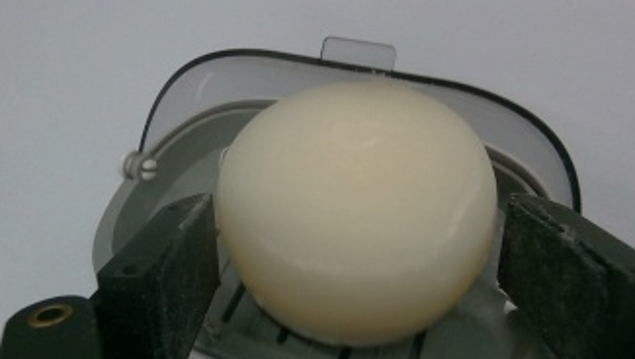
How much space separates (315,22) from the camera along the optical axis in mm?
200

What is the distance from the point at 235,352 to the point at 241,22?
170mm

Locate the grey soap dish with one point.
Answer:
[155,199]

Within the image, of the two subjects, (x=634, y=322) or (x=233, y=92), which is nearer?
(x=634, y=322)

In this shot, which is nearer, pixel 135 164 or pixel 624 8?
pixel 135 164

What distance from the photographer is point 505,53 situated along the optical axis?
0.563ft

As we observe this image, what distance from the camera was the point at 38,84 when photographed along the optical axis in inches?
8.99

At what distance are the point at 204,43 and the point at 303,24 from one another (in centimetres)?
5.0

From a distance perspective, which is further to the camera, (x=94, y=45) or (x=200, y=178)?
(x=94, y=45)

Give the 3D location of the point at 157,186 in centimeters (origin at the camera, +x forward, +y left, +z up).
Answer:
(13.8, 5.2, -0.2)

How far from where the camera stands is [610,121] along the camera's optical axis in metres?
0.152

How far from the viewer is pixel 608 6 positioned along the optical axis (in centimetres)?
16.9

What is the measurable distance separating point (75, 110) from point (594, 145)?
23.1cm

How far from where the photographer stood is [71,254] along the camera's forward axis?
0.184 m

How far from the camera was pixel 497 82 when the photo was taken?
168mm

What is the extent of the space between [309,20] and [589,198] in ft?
0.455

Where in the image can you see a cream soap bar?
(356, 207)

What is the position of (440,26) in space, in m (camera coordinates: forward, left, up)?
(0.183, -0.053, 0.066)

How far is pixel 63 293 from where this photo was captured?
7.01 inches
